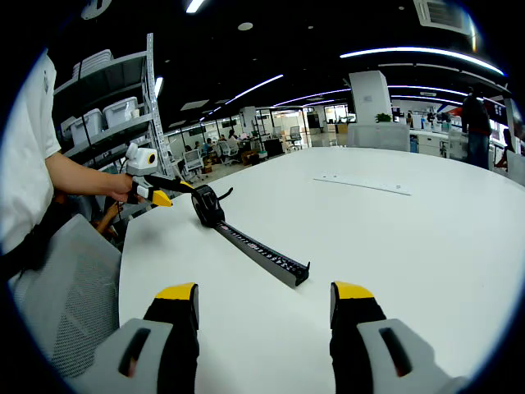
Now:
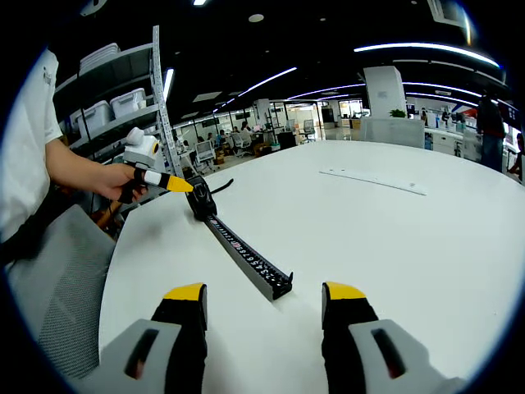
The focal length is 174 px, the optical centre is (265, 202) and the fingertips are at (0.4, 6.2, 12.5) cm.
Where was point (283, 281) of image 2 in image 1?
[302, 270]
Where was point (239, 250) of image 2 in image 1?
[257, 250]
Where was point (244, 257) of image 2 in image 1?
[264, 255]
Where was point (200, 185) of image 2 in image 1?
[209, 194]
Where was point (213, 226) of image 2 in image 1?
[225, 231]
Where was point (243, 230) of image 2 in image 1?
[254, 233]
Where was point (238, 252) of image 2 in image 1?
[257, 252]
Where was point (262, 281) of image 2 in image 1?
[283, 273]
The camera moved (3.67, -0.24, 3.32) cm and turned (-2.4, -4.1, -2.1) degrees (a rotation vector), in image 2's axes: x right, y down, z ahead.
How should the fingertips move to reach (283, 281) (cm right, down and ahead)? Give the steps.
Same point in image 1: (302, 270)
Lens distortion: too large to triangulate
Estimated depth ≈ 15.4 cm
Right of the camera ≈ 1.7 cm
Down from the camera ≈ 7.5 cm
Offset = (right, down, depth) - fingertips = (1.7, 7.5, 15.4) - (0.4, 6.2, 12.5) = (1.3, 1.3, 2.9) cm
Between the fingers? no
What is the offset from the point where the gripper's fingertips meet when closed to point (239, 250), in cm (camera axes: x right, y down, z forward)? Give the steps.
Same point in image 1: (257, 250)
Lens distortion: small
Without the rotation = (257, 250) rotated by (2.4, 4.1, 2.1) degrees = (268, 242)
Parallax in x = 268 - 239 = 29 px
Pixels from centre = 268 - 265 = 3 px
Depth = (focal length × move right - pixels from centre × move ahead) / parallax = (174 × 3.67 - 3 × 3.32) / 29 = (638.58 - 9.96) / 29 = 628.62 / 29 = 21.7 cm
Right of the camera ≈ -3.4 cm
Down from the camera ≈ 6.2 cm
Offset = (right, down, depth) - fingertips = (-3.4, 6.2, 21.7) - (0.4, 6.2, 12.5) = (-3.8, 0.0, 9.2) cm
Between the fingers? no
